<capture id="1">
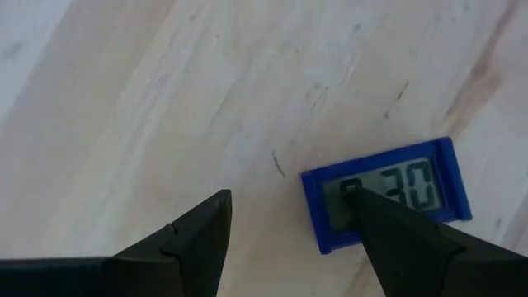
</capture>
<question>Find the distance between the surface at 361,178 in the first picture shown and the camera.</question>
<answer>about 11.2 cm</answer>
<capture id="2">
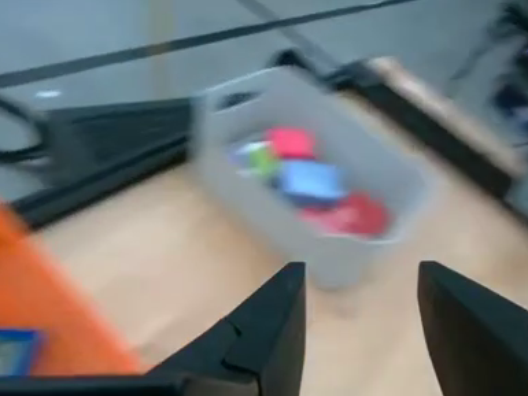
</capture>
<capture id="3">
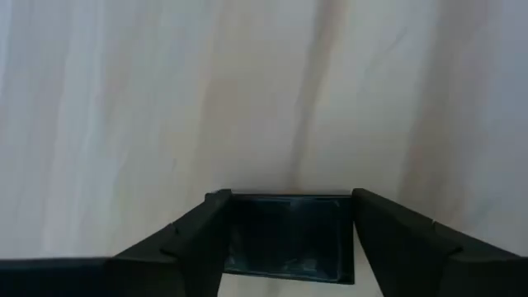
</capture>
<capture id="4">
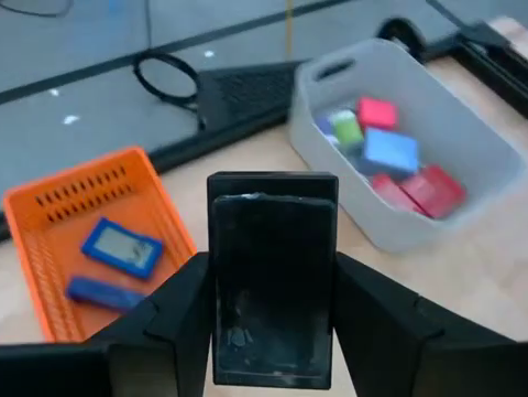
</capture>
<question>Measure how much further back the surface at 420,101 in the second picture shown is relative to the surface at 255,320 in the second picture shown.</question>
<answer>about 54.1 cm</answer>
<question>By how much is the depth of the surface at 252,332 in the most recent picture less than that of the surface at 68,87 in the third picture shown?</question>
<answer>6.0 cm</answer>
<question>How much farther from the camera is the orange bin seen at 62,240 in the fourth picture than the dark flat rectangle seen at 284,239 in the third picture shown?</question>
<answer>19.3 cm</answer>
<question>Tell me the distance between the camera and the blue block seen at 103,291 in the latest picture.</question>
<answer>about 26.3 cm</answer>
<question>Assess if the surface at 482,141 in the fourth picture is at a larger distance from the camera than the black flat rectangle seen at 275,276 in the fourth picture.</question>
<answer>yes</answer>
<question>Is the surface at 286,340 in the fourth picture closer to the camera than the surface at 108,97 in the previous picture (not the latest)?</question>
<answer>yes</answer>
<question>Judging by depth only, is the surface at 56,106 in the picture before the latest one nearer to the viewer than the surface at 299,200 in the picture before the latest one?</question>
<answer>no</answer>
